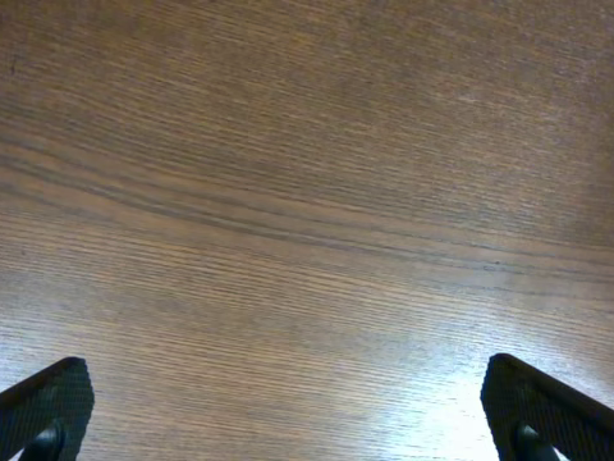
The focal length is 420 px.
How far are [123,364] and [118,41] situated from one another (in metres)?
0.149

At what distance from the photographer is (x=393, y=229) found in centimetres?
20.5

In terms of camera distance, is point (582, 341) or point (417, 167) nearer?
point (417, 167)

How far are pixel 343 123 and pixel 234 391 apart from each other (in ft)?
0.472

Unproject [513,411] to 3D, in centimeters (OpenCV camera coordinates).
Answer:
(4.2, 3.7, 8.5)

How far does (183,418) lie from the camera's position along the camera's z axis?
212mm

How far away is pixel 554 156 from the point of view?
0.684ft

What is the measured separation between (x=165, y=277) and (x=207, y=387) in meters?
0.062

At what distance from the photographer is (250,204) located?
0.193m

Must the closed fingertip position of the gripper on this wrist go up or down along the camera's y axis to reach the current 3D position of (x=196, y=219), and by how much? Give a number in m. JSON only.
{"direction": "up", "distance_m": 0.039}

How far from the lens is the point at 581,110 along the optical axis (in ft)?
0.673

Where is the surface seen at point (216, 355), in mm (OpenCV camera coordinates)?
(-45, 63, 207)

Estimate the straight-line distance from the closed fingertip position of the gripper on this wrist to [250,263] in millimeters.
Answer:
108

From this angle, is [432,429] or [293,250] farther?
[432,429]

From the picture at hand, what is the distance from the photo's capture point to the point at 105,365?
0.200 metres

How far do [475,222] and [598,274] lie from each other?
0.079 m

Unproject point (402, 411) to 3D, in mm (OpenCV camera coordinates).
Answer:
(52, 99, 229)

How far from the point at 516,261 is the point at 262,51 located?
6.40 inches

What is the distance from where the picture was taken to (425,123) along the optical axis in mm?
196

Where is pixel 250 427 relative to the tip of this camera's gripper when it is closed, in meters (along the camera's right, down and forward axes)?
(-0.025, 0.070, 0.123)

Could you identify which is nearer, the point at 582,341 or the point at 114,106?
the point at 114,106

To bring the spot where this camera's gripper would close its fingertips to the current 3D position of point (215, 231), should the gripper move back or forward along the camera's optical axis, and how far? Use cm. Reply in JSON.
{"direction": "forward", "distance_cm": 9.8}

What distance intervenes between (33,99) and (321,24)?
0.127m

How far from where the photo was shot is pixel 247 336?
20.7 cm

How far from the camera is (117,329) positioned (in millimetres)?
197
